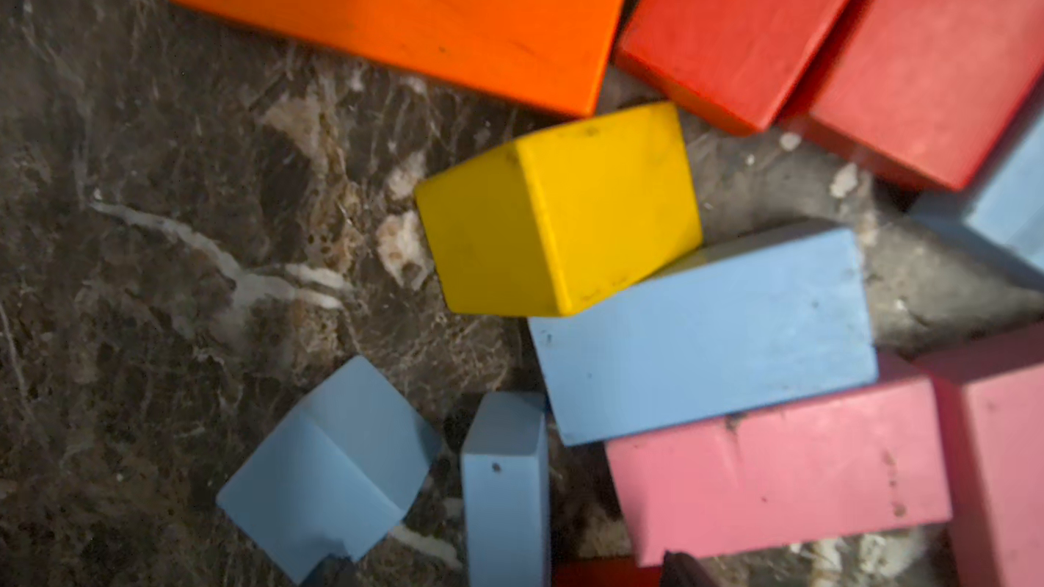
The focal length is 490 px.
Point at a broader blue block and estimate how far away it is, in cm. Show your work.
Position in the image: (743, 331)
Edge pixels: (540, 366), (864, 297)
Size in pixels = √((864 − 540)² + (366 − 297)²) = 331 px
Actual size ≈ 5.9 cm
Depth = focal length × actual size / size in pixels = 490 × 5.9 / 331 = 8.7 cm
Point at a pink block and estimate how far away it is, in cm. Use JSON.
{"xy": [812, 469], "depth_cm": 9.5}
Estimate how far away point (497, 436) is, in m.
0.098
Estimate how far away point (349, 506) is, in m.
0.097
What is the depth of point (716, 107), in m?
0.087
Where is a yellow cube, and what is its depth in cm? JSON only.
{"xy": [552, 221], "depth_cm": 8.1}
